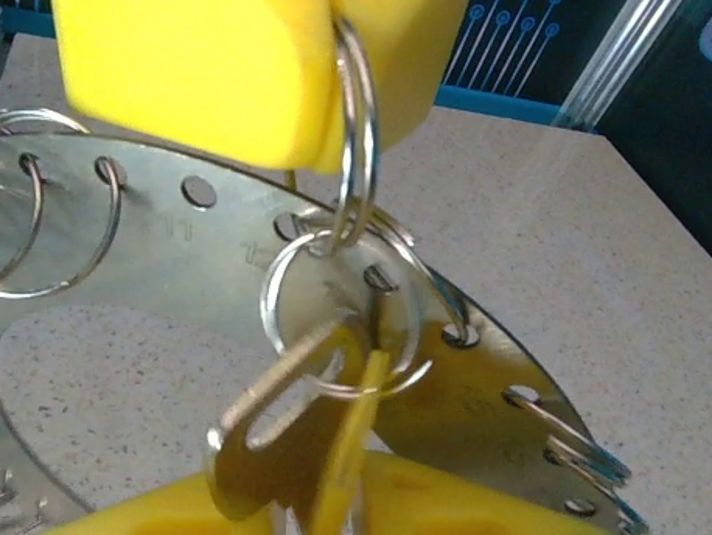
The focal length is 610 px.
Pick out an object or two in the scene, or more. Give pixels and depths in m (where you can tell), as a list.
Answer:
- keyring [167, 248]
- thin silver split ring [356, 140]
- silver blade [277, 428]
- yellow key [349, 458]: 0.075 m

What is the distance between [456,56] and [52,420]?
0.649 metres

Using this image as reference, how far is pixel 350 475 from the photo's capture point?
0.242ft

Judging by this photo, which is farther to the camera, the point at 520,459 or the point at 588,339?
the point at 588,339

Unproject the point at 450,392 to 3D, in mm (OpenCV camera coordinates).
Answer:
(14, 18, 92)

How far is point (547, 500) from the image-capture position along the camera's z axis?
0.098 metres

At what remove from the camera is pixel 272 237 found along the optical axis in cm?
8.5

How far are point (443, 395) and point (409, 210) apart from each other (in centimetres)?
45.8

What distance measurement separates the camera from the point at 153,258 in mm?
94

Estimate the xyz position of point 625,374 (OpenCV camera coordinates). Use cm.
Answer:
(20.6, 8.2, 48.4)

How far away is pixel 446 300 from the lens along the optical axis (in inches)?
3.36

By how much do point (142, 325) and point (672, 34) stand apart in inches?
28.40

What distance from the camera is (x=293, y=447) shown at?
0.071 m

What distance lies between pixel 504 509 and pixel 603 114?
873 millimetres

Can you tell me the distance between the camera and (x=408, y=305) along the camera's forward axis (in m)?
0.086

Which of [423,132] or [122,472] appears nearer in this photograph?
[122,472]

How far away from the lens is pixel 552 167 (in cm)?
70.2

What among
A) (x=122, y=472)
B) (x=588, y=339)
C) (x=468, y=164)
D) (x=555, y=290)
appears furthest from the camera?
(x=468, y=164)
